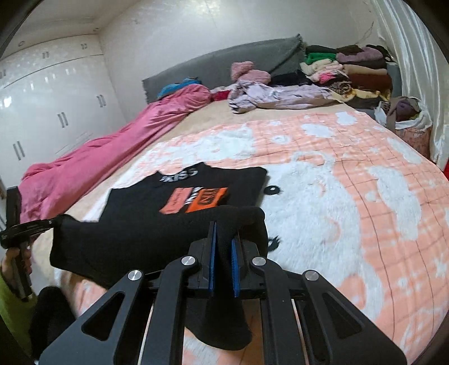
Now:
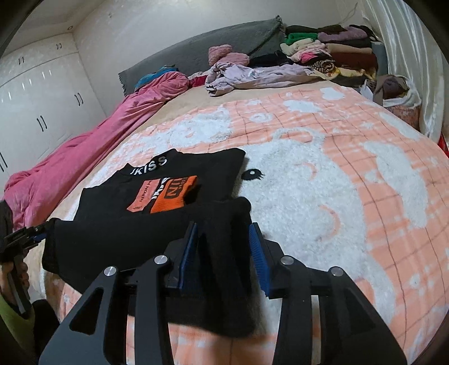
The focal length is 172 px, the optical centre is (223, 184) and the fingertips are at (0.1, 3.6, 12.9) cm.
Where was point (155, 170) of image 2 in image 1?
[185, 179]
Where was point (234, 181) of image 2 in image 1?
[258, 195]
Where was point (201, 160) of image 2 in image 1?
[229, 175]
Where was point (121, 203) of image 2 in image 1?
[153, 206]
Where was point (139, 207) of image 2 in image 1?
[172, 210]
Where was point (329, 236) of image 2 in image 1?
[331, 241]
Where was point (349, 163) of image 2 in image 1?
[353, 185]
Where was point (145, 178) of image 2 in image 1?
[176, 185]
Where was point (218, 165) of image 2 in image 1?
[244, 181]
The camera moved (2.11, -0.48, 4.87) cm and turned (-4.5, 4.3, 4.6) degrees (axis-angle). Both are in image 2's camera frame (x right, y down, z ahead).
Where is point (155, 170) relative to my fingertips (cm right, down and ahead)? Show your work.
Same point in image 1: (185, 179)
Lens distortion: too large to triangulate
Depth by eye ≈ 32.4 cm
Right of the camera ≈ -13.6 cm
Down from the camera ≈ -2.9 cm
Offset = (right, down, depth) − fingertips = (-13.6, -2.9, 32.4) − (0.1, 3.6, 12.9) = (-13.7, -6.5, 19.5) cm
Would the fingertips close on that exact spot? no
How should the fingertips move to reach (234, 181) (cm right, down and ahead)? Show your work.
Same point in image 1: (258, 195)
Lens distortion: small
With the camera's turn undone = (258, 195) rotated by (4.5, -4.3, -4.6) degrees = (245, 179)
Shift in x = 245 − 234 = 11 px
Pixels from centre = 245 − 223 = 22 px
Depth = (focal length × move right − pixels from centre × move ahead) / shift = (172 × 2.11 − 22 × 4.87) / 11 = (362.92 − 107.14) / 11 = 255.78 / 11 = 23.3 cm
Right of the camera = (x − centre x) × depth / focal length = (234 − 223) × 23.3 / 172 = 1.5 cm
Down from the camera = (y − centre y) × depth / focal length = (181 − 184) × 23.3 / 172 = -0.4 cm
Offset = (right, down, depth) − fingertips = (1.5, -0.4, 23.3) − (0.1, 3.6, 12.9) = (1.4, -4.0, 10.4) cm
Would the fingertips close on that exact spot? no
